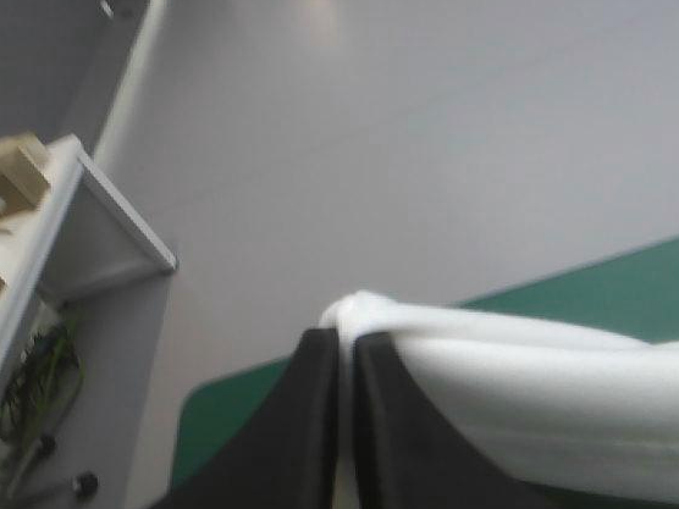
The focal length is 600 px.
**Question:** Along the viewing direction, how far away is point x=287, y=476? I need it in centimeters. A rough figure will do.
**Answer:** 7 cm

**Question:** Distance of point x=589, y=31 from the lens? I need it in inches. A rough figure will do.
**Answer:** 84 in

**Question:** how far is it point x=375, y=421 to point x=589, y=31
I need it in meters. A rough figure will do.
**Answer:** 2.37 m

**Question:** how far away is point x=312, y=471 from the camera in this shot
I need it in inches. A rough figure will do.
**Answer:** 3 in

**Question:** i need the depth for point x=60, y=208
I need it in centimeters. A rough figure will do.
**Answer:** 185 cm

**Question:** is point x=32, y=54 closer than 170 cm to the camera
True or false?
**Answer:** False

